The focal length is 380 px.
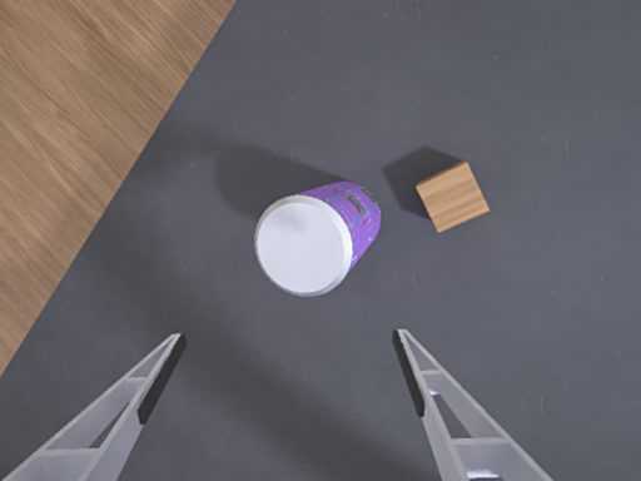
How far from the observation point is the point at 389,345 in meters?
0.366

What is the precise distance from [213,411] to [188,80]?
1.208 feet

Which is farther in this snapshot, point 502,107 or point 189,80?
point 189,80

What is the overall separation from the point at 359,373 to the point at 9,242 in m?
1.748

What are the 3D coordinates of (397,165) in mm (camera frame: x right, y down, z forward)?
(66, -64, 327)

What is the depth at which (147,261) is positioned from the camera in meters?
0.433

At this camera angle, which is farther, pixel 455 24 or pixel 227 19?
pixel 227 19

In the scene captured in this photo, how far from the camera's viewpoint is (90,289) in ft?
1.541

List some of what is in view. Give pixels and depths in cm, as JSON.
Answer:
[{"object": "can", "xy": [316, 237], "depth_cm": 23.3}, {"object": "block", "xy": [452, 197], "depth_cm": 27.9}]

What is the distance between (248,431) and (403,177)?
33.8 cm

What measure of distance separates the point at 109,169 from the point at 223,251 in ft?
3.720

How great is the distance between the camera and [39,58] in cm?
129.6

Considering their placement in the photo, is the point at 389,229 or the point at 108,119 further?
the point at 108,119

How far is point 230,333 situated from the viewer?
0.420 metres

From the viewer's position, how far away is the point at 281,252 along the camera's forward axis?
24.2 centimetres

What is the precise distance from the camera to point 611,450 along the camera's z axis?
1.068 ft

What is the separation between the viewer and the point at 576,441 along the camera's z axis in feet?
1.092

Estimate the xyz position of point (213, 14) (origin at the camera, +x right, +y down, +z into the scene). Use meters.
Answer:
(-0.304, -0.642, 1.080)
